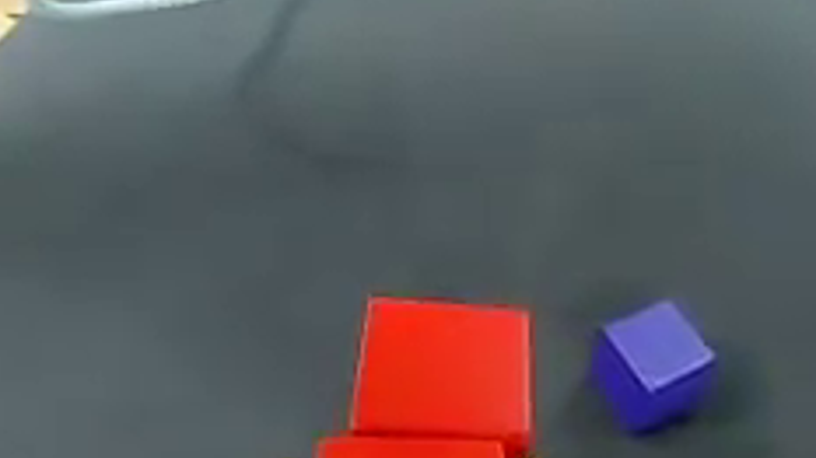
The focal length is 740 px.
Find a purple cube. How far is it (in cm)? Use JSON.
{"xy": [653, 361], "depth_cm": 23.8}
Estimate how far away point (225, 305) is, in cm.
28.7
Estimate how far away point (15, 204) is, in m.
0.326
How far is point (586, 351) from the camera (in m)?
0.276
